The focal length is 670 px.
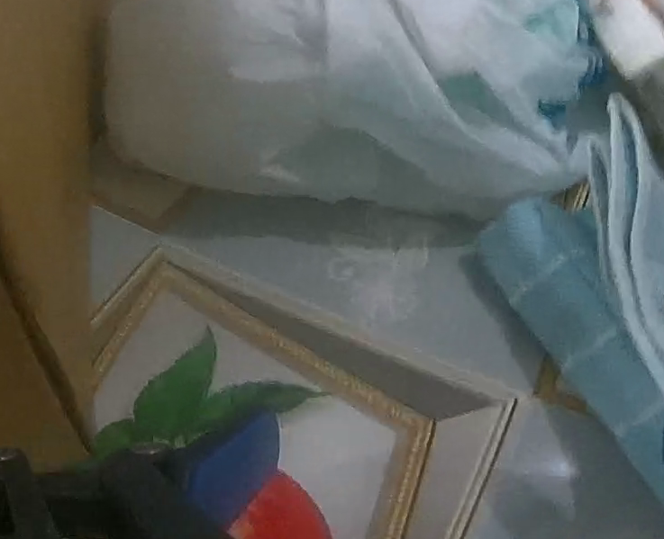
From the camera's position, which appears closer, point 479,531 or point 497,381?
point 479,531

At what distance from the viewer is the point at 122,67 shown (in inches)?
9.77

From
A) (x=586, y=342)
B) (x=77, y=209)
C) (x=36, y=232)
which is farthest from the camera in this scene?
(x=77, y=209)

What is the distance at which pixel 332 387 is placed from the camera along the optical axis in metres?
0.211

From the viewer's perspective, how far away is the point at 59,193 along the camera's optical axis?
0.195m

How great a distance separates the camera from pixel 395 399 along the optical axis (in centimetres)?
20.8

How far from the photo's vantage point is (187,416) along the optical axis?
0.203m

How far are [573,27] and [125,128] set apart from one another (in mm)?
191

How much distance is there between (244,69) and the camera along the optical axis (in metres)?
0.220

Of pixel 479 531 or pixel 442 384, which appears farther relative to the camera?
pixel 442 384

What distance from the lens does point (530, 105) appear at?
23.8cm

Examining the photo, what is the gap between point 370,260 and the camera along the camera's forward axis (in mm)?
248

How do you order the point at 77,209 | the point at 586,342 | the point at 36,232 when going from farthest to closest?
the point at 77,209
the point at 586,342
the point at 36,232

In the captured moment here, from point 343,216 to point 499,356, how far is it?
83 mm

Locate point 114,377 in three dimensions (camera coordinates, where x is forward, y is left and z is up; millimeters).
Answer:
(214, 73, -35)

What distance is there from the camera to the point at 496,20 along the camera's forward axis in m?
0.224

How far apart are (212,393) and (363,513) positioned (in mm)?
61

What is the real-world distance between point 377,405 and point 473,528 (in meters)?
0.049

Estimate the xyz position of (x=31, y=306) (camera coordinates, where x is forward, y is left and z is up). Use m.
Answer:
(0.140, 0.068, -0.008)

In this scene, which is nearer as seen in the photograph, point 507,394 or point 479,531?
point 479,531

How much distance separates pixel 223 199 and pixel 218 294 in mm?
47

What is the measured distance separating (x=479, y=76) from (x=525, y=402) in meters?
0.113

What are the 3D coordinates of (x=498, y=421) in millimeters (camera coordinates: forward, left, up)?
(203, -51, -48)
